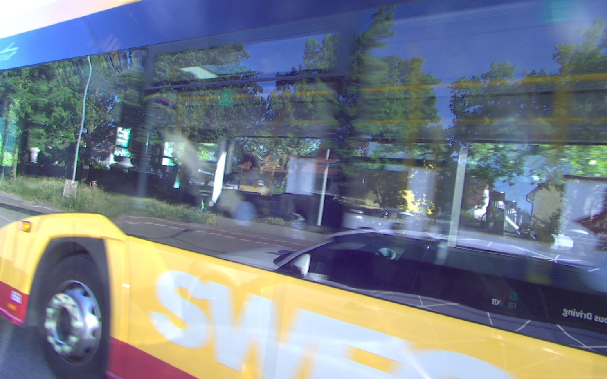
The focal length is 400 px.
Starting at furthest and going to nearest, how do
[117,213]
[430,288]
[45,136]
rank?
[430,288] > [45,136] > [117,213]

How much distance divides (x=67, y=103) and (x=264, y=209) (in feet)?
6.58

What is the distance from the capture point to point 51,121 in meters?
3.42

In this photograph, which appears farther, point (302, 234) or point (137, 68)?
point (302, 234)

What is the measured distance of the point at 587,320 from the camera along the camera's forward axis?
325 centimetres

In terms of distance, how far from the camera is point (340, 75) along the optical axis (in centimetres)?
180

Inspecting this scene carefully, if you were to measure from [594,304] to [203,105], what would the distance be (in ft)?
14.2

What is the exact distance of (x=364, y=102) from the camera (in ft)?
5.74

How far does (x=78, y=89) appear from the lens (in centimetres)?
350

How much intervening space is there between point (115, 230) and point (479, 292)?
3123 millimetres

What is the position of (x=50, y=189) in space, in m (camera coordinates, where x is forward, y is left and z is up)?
(3.41, 2.23, 0.00)

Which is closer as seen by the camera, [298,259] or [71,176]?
[71,176]

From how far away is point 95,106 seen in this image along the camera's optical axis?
3.75 metres

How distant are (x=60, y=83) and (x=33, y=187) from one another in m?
0.90

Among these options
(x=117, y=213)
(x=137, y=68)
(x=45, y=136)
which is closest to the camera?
(x=117, y=213)

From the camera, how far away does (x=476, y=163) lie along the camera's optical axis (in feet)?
4.90

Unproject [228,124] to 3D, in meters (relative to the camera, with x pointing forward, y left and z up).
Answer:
(5.02, 0.94, 0.78)

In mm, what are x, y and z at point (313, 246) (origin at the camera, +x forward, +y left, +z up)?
(4580, -110, -625)

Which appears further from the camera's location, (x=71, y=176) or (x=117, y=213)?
(x=71, y=176)

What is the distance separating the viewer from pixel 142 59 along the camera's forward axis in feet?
8.45

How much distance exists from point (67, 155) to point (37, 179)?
12.5 inches

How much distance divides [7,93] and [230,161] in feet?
8.44

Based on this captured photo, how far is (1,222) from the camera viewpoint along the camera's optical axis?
328 cm
